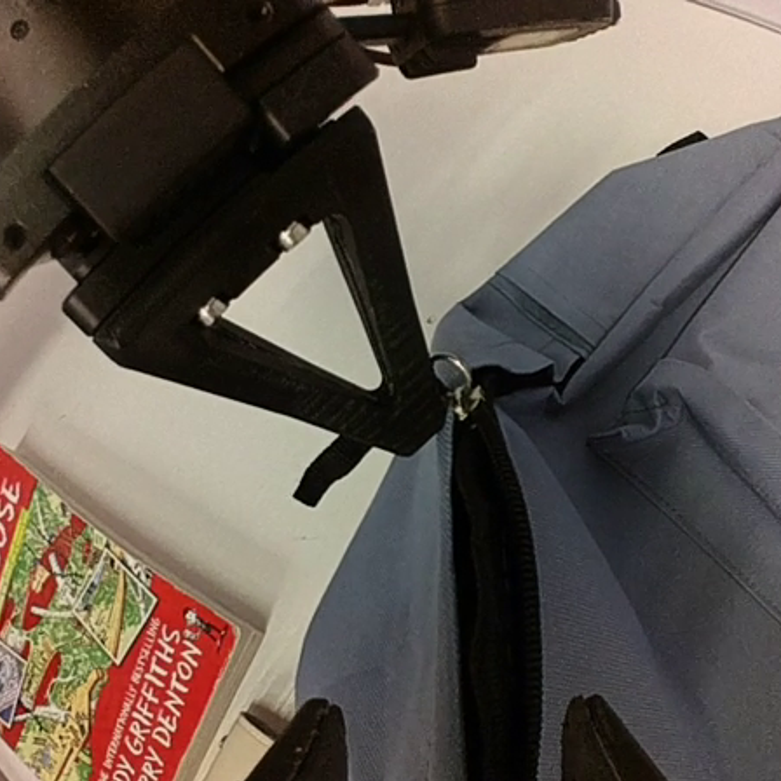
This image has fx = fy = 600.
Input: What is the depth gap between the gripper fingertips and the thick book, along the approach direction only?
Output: 87 millimetres forward.
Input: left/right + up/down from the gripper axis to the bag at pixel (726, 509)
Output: The gripper should go 98 millimetres to the right and 37 millimetres down.
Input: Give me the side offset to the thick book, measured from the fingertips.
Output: 164 millimetres to the left, approximately.
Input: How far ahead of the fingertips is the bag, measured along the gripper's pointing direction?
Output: Approximately 112 millimetres.
